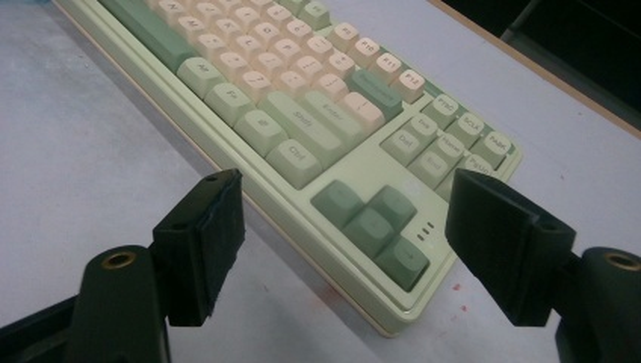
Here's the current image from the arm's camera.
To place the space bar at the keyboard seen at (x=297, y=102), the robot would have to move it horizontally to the right in the image.
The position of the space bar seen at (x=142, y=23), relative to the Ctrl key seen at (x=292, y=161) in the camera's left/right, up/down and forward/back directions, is 85 mm left, 78 mm up and 29 mm forward.
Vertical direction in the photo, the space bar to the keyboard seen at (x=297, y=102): down.
